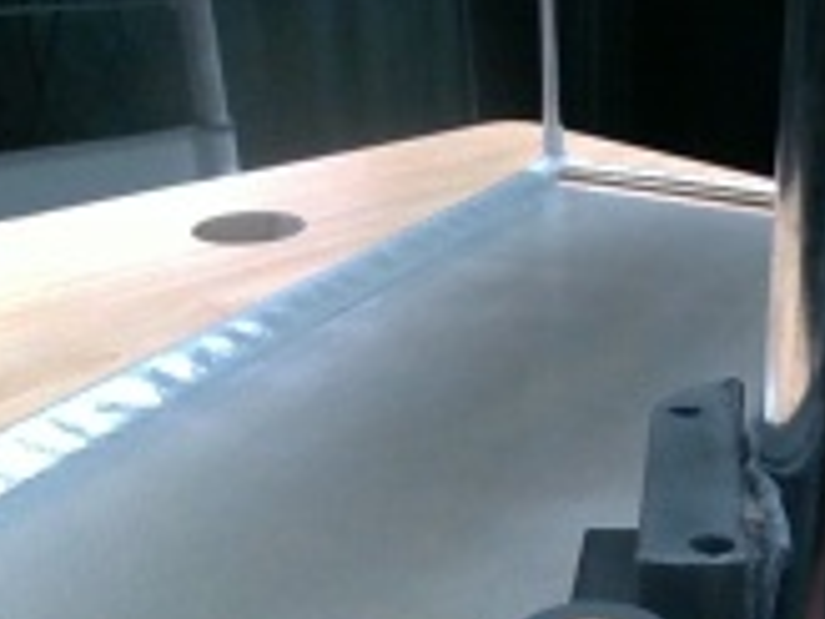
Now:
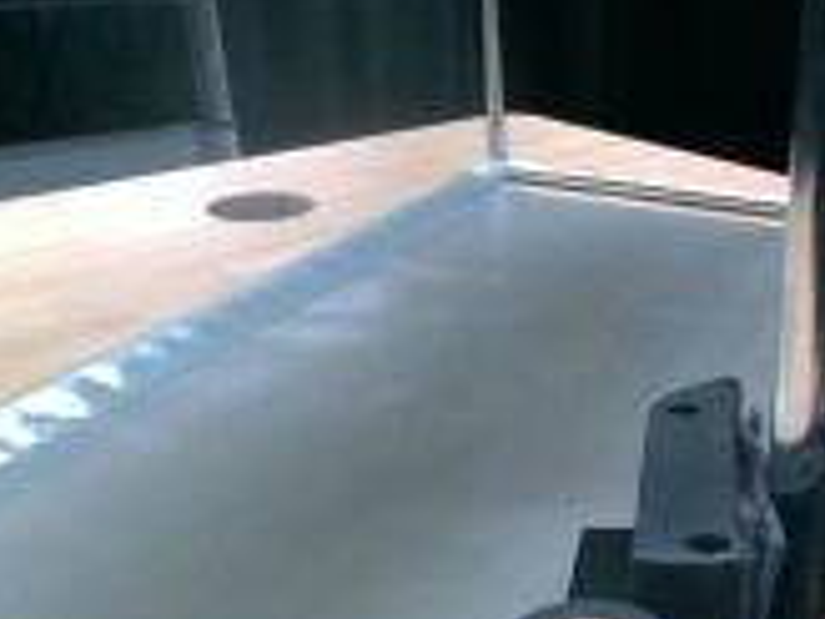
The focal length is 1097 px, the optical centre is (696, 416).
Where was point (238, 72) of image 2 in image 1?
[234, 75]
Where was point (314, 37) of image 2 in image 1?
[312, 38]
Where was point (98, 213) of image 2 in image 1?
[86, 237]
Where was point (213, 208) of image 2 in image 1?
[207, 229]
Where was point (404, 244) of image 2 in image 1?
[406, 266]
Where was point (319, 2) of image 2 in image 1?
[316, 3]
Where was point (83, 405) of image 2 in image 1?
[66, 452]
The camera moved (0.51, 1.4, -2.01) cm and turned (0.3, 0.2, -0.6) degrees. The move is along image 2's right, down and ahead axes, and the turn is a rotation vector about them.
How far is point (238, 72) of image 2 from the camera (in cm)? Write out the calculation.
Match in image 1: (234, 75)
Lens distortion: small
Without the rotation = (234, 75) rotated by (-0.3, -0.2, 0.6) degrees = (234, 76)
Parallax in x = 234 - 238 = -4 px, too small to triangulate
Estimated depth: about 196.2 cm
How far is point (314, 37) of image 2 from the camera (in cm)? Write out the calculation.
Match in image 1: (312, 38)
Lens distortion: small
Without the rotation = (312, 38) rotated by (-0.3, -0.2, 0.6) degrees = (312, 40)
Parallax in y = 40 - 37 = 3 px, too small to triangulate
Estimated depth: about 207.1 cm
